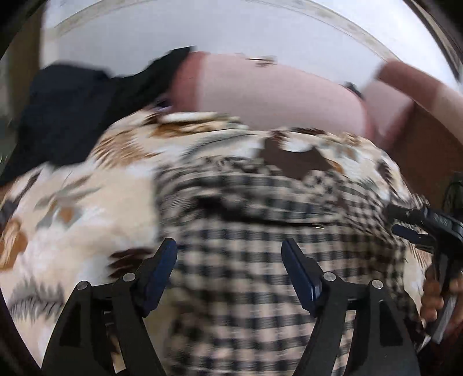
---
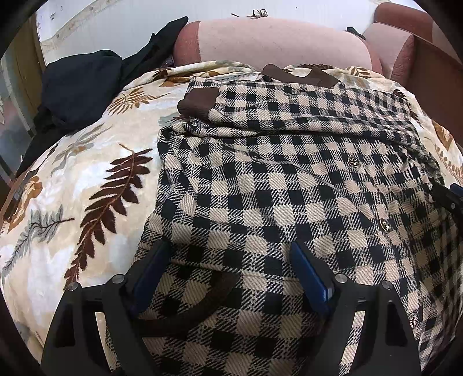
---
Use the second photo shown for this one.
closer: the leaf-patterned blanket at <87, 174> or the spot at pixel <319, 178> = spot at pixel <319, 178>
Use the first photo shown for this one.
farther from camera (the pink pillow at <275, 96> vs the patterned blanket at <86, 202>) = pink pillow
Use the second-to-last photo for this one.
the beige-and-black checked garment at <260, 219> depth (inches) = 9.8
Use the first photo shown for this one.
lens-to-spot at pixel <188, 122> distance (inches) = 16.9
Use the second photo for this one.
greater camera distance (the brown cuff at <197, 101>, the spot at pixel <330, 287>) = brown cuff at <197, 101>
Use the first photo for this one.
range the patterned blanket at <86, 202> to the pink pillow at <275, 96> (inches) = 21.7
